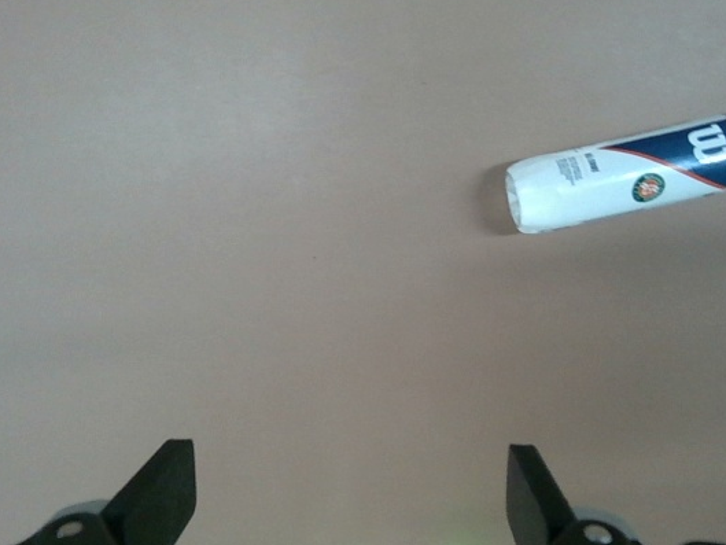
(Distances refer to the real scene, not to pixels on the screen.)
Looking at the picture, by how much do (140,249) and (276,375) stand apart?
212mm

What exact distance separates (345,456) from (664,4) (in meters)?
0.601

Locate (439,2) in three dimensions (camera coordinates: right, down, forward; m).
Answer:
(0.076, -0.267, 0.521)

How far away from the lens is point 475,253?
58.0 centimetres

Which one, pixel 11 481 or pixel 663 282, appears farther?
pixel 11 481

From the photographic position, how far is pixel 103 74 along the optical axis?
56.6 cm

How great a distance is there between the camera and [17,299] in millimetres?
639

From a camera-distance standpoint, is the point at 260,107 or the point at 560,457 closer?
the point at 260,107

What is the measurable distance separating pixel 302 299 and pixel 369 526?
0.312 m

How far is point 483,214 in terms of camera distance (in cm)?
56.9

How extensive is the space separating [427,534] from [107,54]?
26.40 inches

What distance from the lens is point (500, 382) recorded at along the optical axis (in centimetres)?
61.4

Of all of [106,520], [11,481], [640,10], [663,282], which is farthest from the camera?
[11,481]

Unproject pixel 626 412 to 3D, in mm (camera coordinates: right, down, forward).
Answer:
(311, 165, 611)

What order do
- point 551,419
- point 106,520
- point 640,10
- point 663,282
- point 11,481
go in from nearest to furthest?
point 106,520 → point 640,10 → point 663,282 → point 551,419 → point 11,481

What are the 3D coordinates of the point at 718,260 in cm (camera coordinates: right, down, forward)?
(38.8, -1.3, 55.9)

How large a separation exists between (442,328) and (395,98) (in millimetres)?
257

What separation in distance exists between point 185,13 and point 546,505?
575mm

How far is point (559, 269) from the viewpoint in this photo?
576 mm

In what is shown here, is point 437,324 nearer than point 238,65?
No

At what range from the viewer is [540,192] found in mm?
489

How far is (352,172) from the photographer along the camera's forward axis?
56.9 cm

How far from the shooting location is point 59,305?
63.6 centimetres
